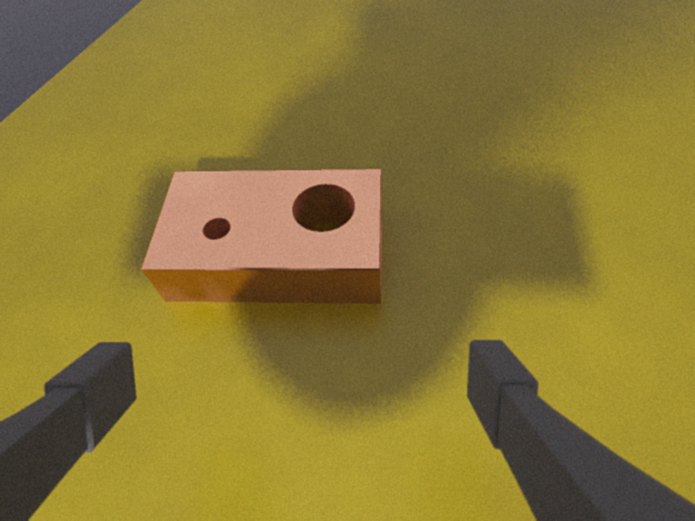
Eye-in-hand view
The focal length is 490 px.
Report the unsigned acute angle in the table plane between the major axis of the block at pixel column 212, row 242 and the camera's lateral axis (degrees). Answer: around 3 degrees
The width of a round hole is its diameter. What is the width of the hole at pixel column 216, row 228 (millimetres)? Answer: around 10 millimeters
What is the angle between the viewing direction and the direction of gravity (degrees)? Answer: around 35 degrees
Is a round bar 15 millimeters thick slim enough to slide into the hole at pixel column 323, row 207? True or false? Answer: true
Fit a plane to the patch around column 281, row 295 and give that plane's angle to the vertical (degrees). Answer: around 0 degrees
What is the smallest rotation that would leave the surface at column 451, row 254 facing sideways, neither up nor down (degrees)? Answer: around 90 degrees
